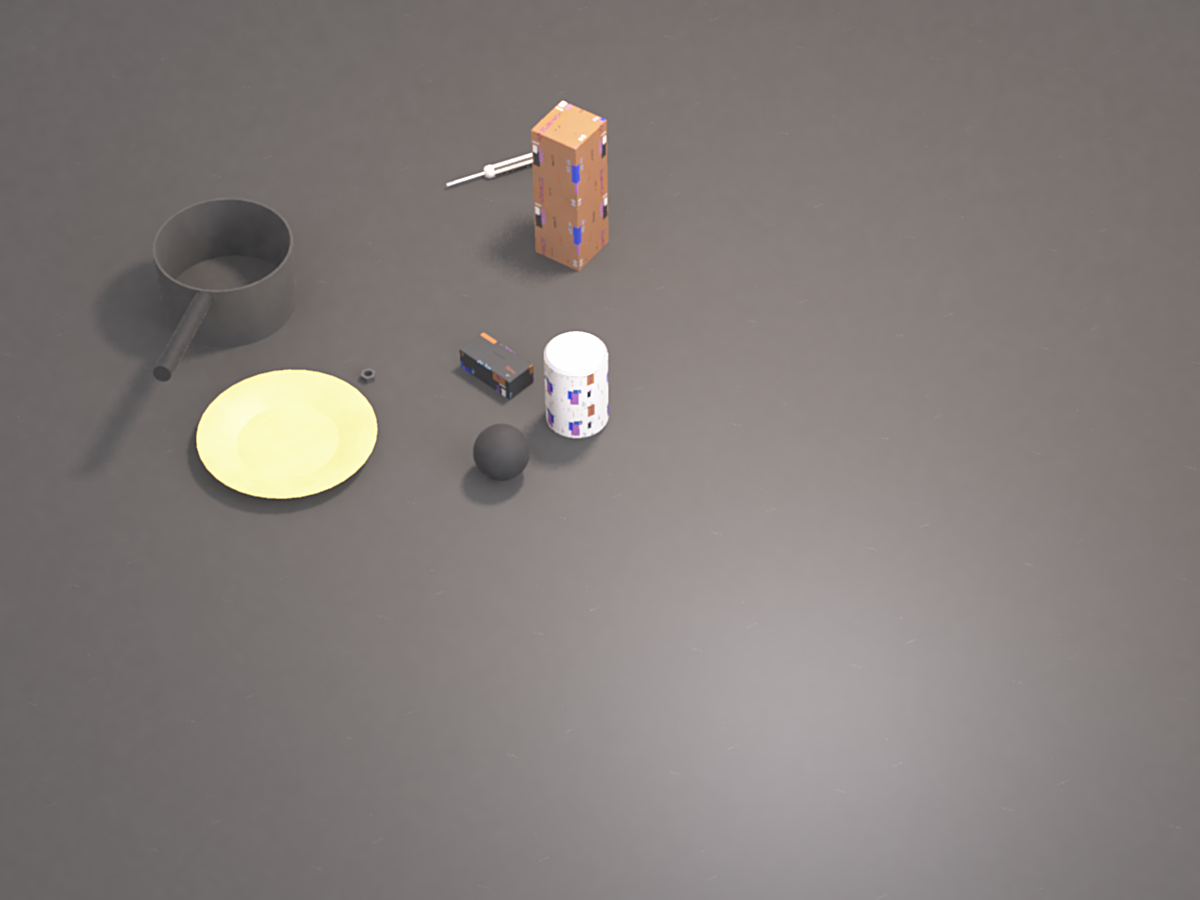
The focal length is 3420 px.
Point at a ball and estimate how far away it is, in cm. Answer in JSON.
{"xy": [501, 452], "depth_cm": 394.5}
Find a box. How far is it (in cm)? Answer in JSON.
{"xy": [496, 366], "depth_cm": 408.3}
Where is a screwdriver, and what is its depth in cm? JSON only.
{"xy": [501, 167], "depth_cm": 436.0}
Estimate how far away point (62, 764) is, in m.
3.704
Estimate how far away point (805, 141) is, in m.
4.410
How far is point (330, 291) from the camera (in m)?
4.224
